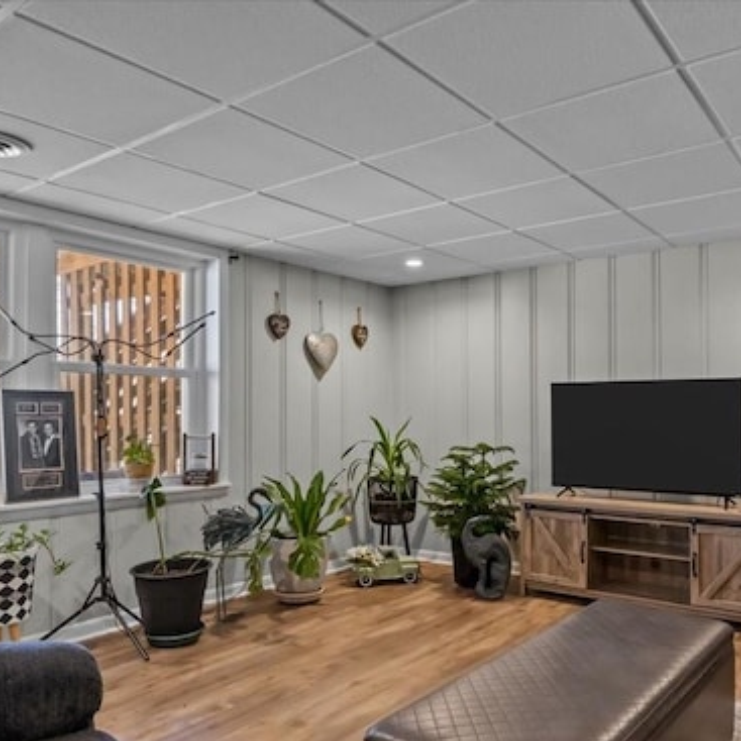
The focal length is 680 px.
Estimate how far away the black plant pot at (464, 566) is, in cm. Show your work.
Edge pixels: (459, 533), (466, 589)
Actual size ≈ 39.1 cm
Size in pixels = √((466 − 459)² + (589 − 533)²) = 56 px
Depth = focal length × actual size ÷ size in pixels = 680 × 39.1 ÷ 56 = 474.8 cm
